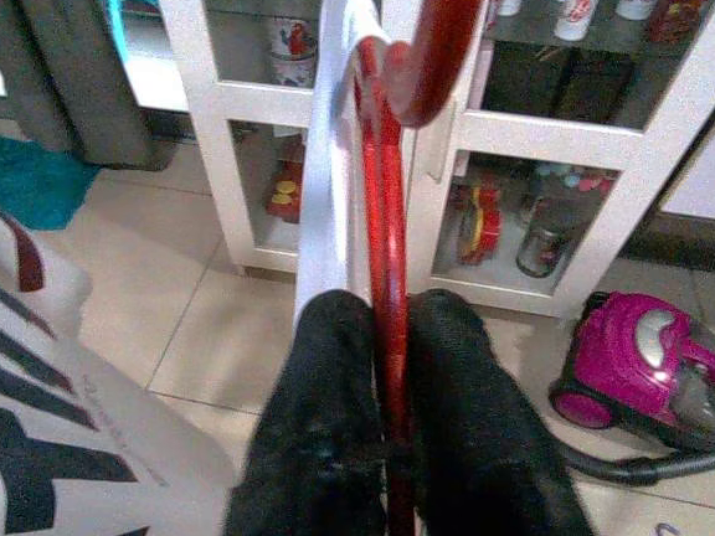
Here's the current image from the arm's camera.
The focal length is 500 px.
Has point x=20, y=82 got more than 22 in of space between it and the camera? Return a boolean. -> true
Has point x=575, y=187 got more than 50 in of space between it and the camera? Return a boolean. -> false
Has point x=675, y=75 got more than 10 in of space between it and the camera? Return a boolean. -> true
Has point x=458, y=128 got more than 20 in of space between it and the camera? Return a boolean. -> true
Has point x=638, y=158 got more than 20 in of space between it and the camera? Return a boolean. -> true
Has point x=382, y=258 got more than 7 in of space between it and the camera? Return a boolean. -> false
